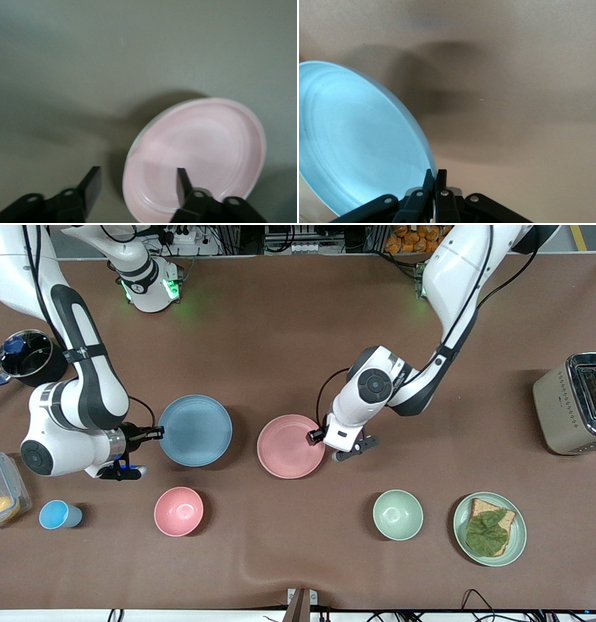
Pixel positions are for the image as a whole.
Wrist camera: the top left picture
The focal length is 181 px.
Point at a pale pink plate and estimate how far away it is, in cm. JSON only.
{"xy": [204, 148], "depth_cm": 24.1}
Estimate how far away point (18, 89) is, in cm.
19.3
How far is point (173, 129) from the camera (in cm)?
22.2
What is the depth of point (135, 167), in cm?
21.5
